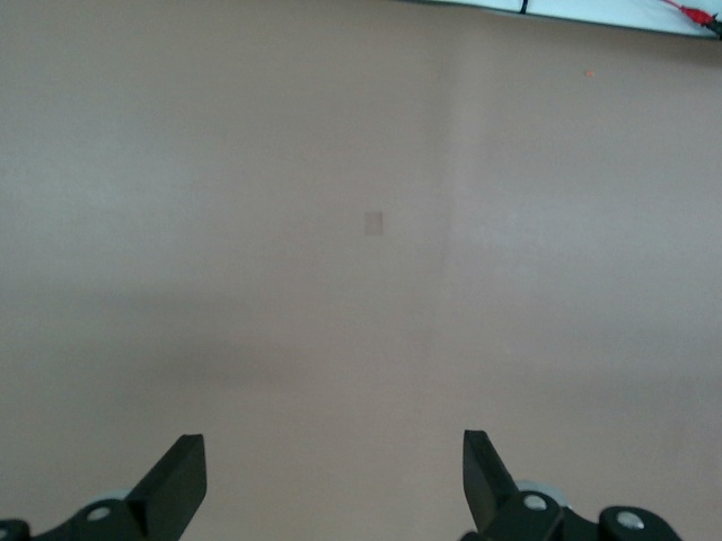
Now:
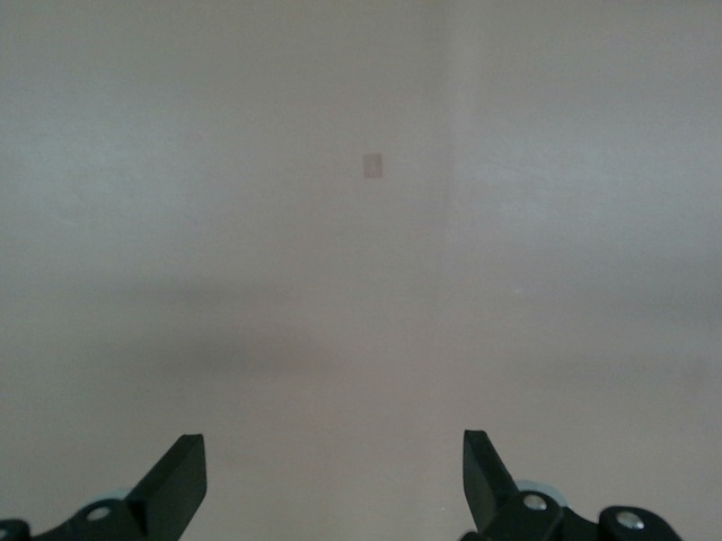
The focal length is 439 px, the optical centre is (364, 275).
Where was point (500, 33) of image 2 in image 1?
[499, 106]
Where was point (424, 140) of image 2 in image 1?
[424, 201]
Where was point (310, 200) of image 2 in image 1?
[311, 253]
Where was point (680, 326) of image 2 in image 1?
[662, 389]
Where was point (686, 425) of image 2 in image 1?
[668, 487]
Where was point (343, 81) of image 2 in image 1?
[349, 142]
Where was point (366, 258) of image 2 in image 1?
[362, 313]
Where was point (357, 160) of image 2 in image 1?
[358, 218]
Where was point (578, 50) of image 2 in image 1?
[570, 126]
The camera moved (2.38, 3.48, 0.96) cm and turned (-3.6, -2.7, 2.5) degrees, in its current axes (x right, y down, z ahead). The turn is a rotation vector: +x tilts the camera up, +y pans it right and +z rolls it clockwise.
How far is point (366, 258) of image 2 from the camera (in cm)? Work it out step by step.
In image 1: (362, 313)
Lens distortion: small
Without the rotation = (362, 313) rotated by (3.6, 2.7, -2.5) degrees = (384, 285)
Parallax in y = 285 - 258 = 27 px
Pixels from centre = 285 - 275 = 10 px
Depth = (focal length * move down - pixels from centre * move ahead) / parallax = (439 * 3.48 - 10 * 0.96) / 27 = (1527.72 - 9.6) / 27 = 1518.12 / 27 = 56.2 cm
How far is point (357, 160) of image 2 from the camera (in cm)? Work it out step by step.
In image 1: (358, 218)
Lens distortion: small
Without the rotation = (358, 218) rotated by (3.6, 2.7, -2.5) degrees = (376, 190)
Parallax in y = 190 - 160 = 30 px
Pixels from centre = 190 - 275 = -85 px
Depth = (focal length * move down - pixels from centre * move ahead) / parallax = (439 * 3.48 - (-85) * 0.96) / 30 = (1527.72 - (-81.6)) / 30 = 1609.32 / 30 = 53.6 cm
